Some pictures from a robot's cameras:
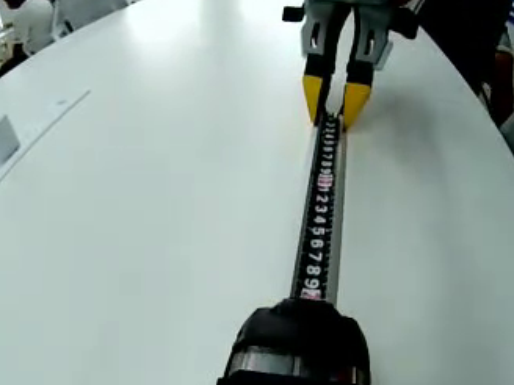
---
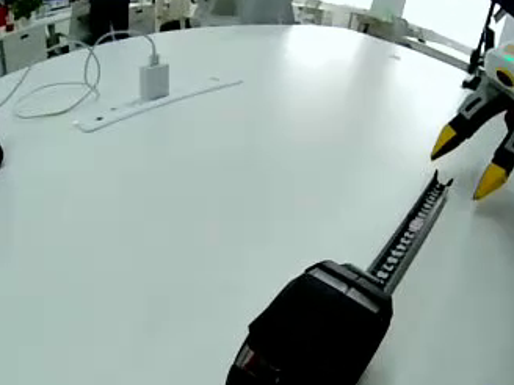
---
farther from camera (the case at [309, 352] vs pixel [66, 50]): pixel [66, 50]
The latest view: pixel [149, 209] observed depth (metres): 0.275
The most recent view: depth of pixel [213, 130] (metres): 0.404
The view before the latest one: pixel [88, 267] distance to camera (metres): 0.215
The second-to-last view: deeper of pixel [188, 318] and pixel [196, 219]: pixel [196, 219]
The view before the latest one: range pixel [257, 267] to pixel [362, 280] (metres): 0.066
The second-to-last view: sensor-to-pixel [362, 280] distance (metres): 0.190
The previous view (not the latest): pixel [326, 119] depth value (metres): 0.310
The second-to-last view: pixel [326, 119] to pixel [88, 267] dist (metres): 0.242
